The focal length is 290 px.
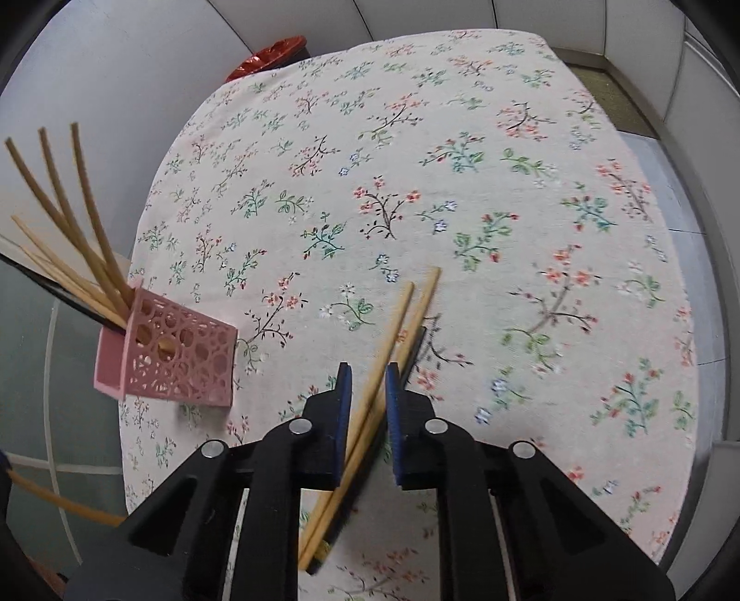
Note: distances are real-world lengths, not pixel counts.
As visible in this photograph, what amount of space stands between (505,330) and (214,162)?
15.97 inches

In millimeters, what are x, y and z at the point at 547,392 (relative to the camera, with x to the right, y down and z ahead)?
(97, 49, 128)

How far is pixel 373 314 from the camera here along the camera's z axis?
0.180 meters

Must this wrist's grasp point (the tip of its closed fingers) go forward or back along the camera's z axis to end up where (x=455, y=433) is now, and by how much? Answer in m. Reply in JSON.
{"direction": "back", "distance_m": 0.055}

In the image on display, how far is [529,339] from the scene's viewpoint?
5.55 inches

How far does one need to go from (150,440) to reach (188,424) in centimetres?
9.5

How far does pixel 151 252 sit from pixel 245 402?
0.287 meters

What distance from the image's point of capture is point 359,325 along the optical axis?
182 mm

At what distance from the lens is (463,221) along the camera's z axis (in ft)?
0.582

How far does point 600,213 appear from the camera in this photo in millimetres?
141

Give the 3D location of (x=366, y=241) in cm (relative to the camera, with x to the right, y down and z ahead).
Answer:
(-0.2, -4.3, 19.9)

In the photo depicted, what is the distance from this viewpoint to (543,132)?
17.2 cm

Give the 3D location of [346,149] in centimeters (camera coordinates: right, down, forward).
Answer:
(-2.2, -14.1, 23.6)

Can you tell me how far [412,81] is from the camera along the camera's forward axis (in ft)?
0.781

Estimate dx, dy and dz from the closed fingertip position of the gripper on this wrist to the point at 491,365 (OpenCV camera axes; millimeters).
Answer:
(66, -1, 16)

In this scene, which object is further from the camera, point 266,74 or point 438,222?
point 266,74

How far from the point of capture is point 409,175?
0.203 m

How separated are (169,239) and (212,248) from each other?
0.120m

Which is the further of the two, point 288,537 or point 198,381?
point 198,381

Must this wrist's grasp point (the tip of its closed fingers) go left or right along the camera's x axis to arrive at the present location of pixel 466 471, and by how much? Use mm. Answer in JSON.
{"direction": "right", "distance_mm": 23}

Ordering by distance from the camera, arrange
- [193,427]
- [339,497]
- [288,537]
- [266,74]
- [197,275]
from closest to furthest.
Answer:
1. [288,537]
2. [339,497]
3. [193,427]
4. [197,275]
5. [266,74]

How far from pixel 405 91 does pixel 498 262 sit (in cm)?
21.3

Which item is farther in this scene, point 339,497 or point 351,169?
point 351,169

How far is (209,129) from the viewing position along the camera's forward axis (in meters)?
0.345

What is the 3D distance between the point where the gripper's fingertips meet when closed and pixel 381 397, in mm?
36

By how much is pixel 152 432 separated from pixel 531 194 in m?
0.427

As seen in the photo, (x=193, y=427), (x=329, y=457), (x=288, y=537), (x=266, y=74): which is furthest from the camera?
(x=266, y=74)
